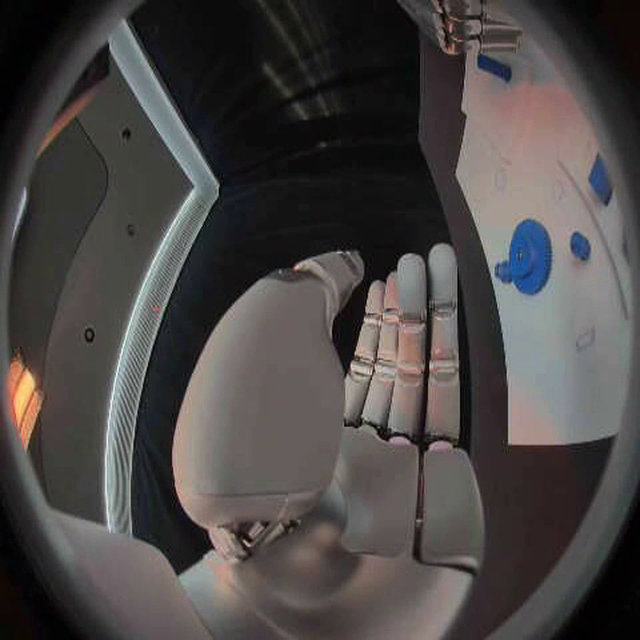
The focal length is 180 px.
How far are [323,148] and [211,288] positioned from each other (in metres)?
0.960

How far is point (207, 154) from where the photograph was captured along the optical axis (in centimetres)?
101.7

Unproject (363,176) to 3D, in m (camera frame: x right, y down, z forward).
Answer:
(0.212, -0.599, 0.828)

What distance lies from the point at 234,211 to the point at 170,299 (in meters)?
0.687

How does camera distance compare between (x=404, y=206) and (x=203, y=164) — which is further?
(x=203, y=164)

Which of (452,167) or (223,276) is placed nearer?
(452,167)

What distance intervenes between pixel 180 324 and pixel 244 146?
1.052 m

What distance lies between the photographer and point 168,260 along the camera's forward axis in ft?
3.320

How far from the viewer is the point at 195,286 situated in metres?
0.990

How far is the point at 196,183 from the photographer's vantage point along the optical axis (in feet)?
3.619

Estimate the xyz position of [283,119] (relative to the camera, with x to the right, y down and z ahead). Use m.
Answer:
(-0.238, -0.979, 0.840)

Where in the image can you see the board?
(547, 362)

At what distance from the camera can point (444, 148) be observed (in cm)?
27.2

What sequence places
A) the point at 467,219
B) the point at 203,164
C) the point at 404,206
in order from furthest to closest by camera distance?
the point at 203,164
the point at 404,206
the point at 467,219

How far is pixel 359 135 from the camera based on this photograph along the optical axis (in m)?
0.857

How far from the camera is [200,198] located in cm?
118.0

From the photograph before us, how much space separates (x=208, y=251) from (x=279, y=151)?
71.5 centimetres

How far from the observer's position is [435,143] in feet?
1.012
